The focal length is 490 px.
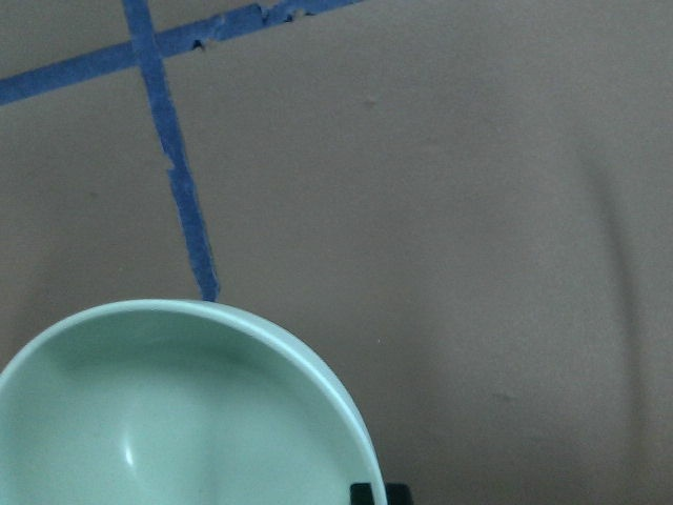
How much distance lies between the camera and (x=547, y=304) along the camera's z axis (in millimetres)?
185

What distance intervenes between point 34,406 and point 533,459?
18.7 cm

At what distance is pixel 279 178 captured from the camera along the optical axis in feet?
0.619

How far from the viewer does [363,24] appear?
0.179 metres

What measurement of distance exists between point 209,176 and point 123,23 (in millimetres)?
67

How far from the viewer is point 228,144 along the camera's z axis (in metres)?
0.189

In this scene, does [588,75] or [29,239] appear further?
[29,239]

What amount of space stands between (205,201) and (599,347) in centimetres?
16.2

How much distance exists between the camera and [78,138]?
0.636 ft

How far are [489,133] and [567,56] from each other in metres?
0.038

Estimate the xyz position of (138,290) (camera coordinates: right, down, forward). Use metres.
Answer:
(-0.082, 0.016, 0.199)

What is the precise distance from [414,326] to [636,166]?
10.0cm

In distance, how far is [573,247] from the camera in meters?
0.182

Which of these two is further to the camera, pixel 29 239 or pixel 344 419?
pixel 29 239

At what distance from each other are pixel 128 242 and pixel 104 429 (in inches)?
2.83

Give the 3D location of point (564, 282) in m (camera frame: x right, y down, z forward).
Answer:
(0.085, 0.012, 0.183)

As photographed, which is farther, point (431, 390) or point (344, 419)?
point (431, 390)

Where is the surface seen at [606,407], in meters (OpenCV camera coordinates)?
(0.103, 0.060, 0.187)

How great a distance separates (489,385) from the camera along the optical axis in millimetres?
190

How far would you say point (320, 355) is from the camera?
19.5cm

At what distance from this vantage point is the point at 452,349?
19.0 centimetres
